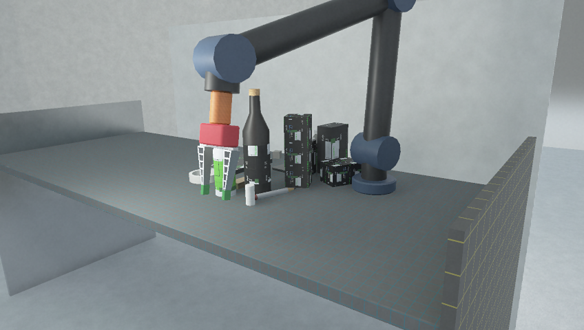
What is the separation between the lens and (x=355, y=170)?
1.224 metres

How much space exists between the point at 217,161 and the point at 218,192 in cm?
9.2

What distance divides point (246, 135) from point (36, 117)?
1.271 m

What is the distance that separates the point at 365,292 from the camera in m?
0.655

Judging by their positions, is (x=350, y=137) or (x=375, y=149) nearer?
(x=375, y=149)

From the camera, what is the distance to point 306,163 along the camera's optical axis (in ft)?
3.869

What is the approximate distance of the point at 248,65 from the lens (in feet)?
2.716

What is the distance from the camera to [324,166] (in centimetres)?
123.1

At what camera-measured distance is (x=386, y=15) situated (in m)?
1.042

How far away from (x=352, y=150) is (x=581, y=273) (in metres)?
1.573

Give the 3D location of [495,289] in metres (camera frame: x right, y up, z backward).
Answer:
(0.435, -0.266, -0.846)

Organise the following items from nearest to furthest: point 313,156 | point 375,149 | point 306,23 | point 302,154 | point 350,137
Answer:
point 306,23
point 375,149
point 302,154
point 313,156
point 350,137

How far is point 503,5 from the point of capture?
1295mm

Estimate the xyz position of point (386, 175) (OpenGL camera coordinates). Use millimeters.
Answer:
(277, -31, -1158)

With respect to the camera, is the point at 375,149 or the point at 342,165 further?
the point at 342,165

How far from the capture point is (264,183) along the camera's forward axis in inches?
44.00

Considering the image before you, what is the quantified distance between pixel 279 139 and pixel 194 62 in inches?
44.66
